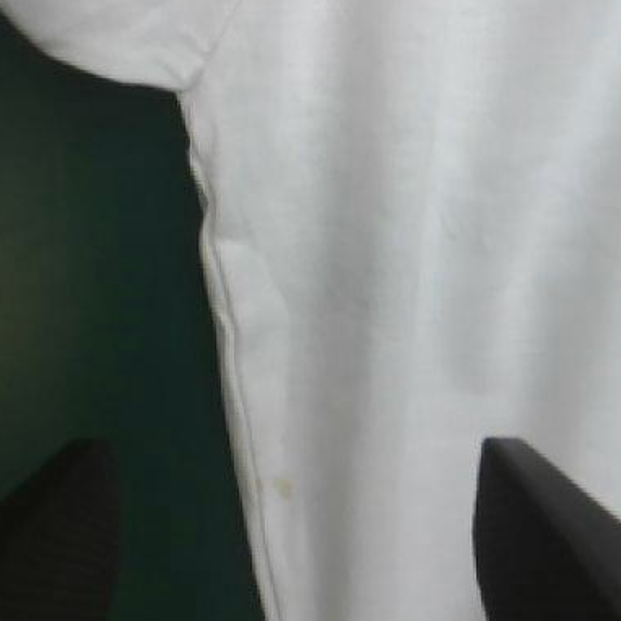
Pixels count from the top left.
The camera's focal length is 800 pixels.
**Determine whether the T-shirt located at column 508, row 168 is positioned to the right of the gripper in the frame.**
Yes.

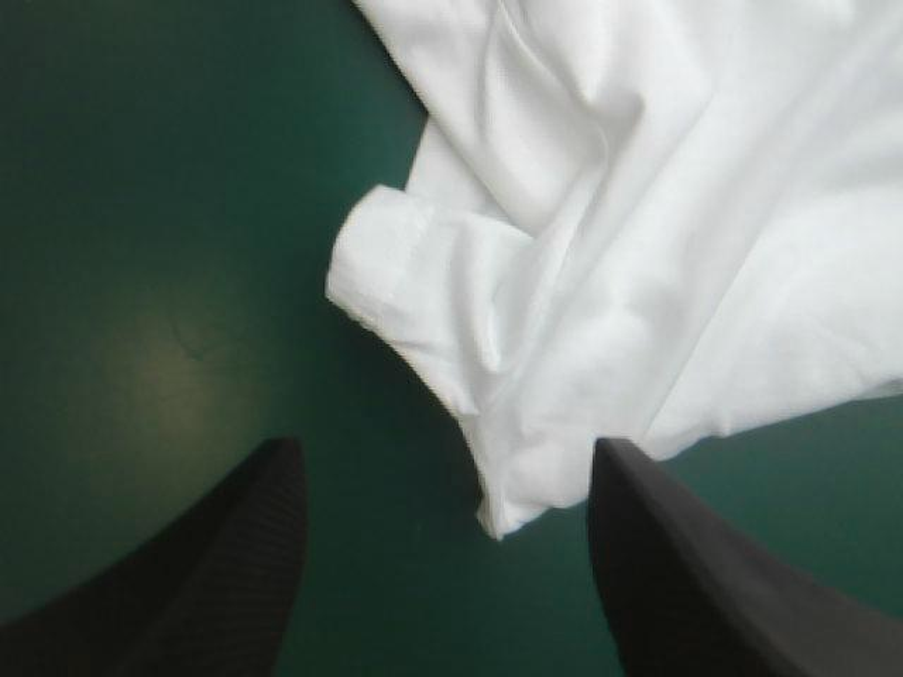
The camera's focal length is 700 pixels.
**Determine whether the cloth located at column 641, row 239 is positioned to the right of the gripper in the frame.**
Yes.

